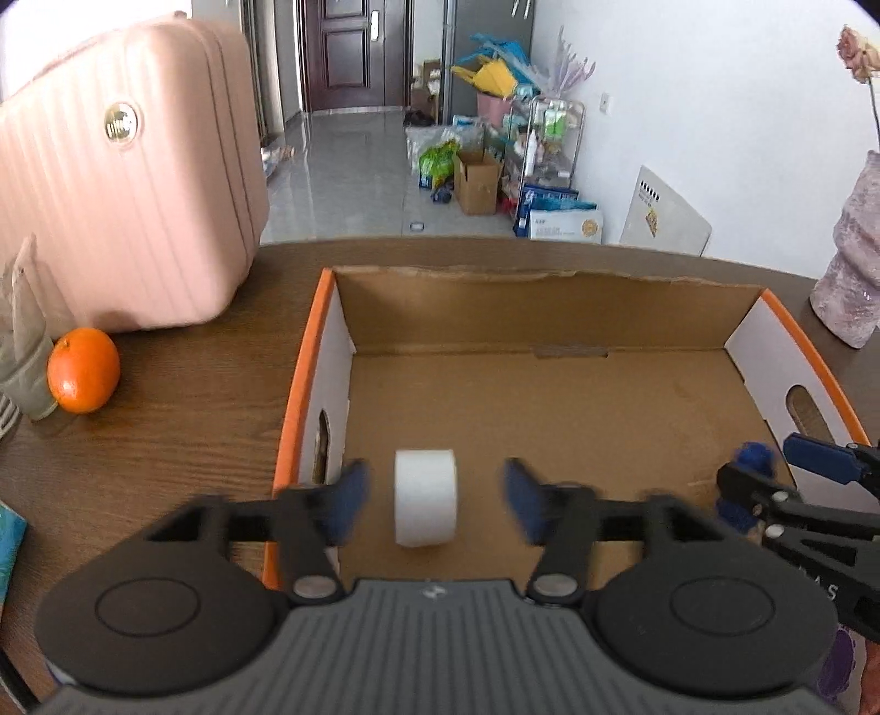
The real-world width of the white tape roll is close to 2.6 centimeters.
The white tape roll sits 16.5 centimeters from the camera.
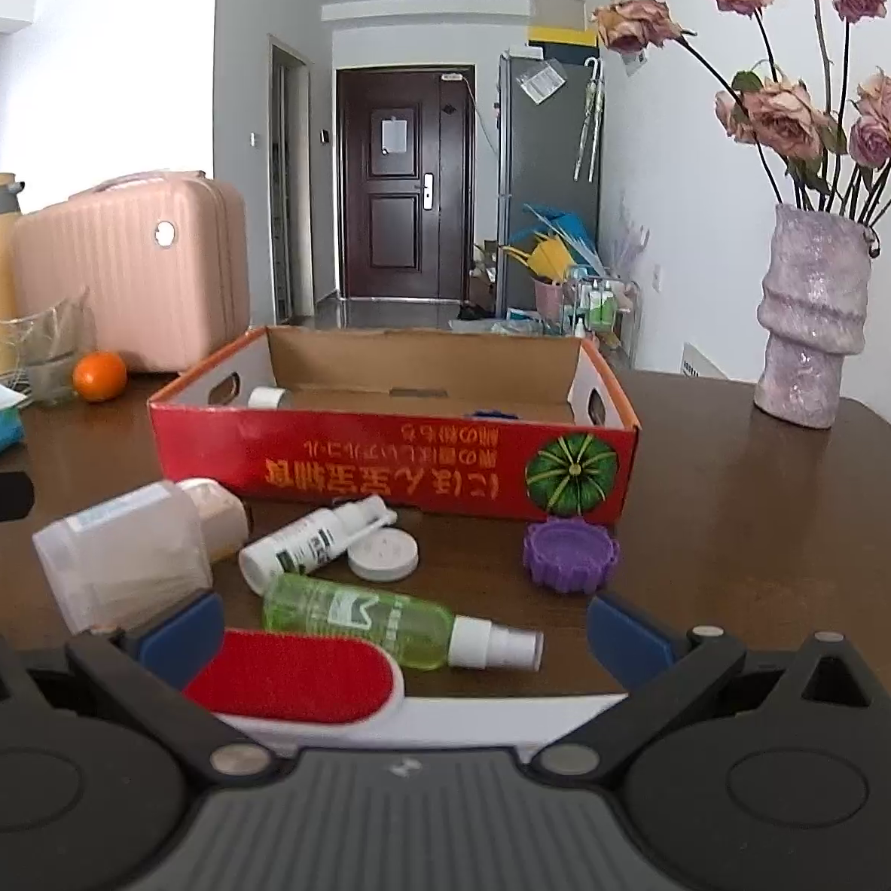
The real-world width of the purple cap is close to 5.3 centimeters.
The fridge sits 258.7 centimeters from the camera.
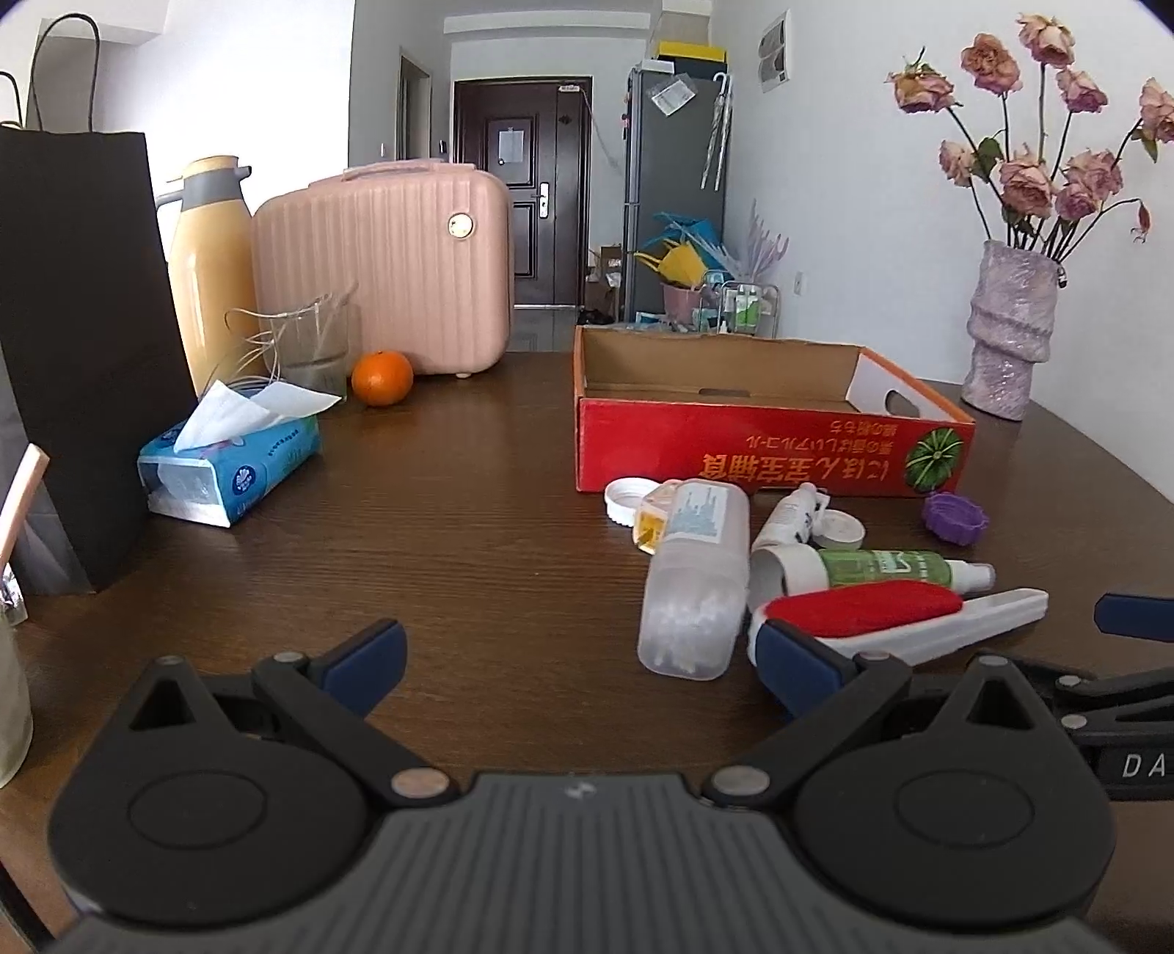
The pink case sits 50.5 centimeters from the camera.
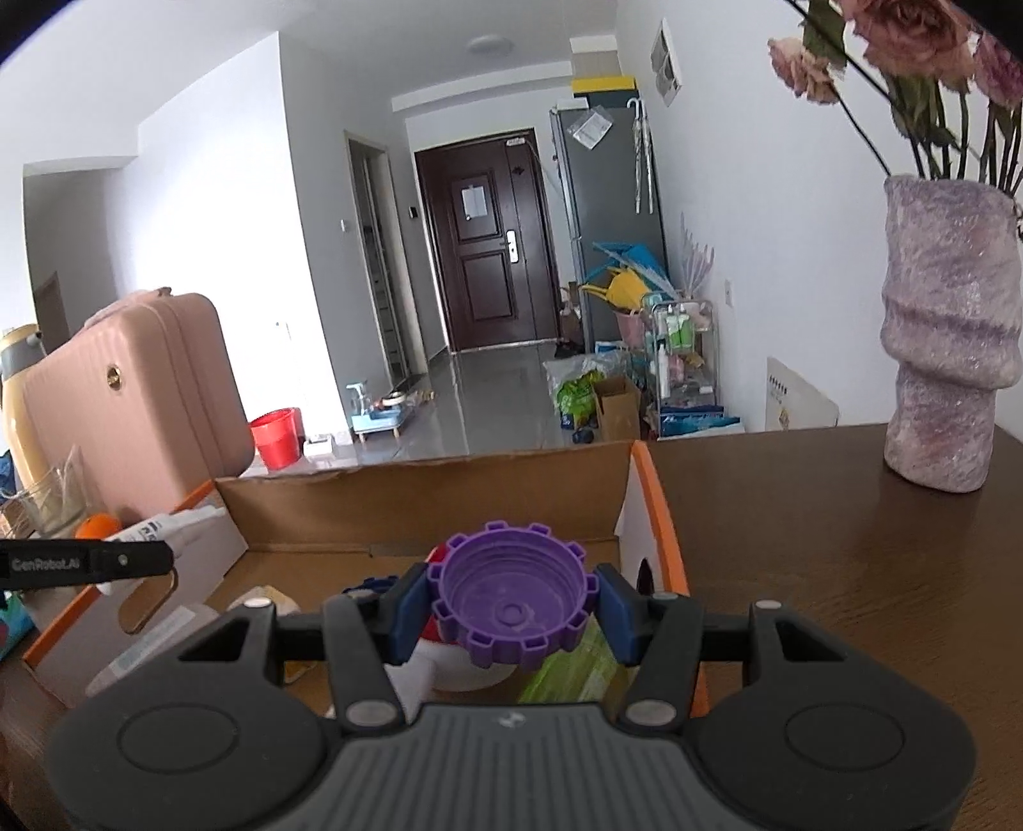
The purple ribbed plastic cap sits 13.5 centimeters from the camera.
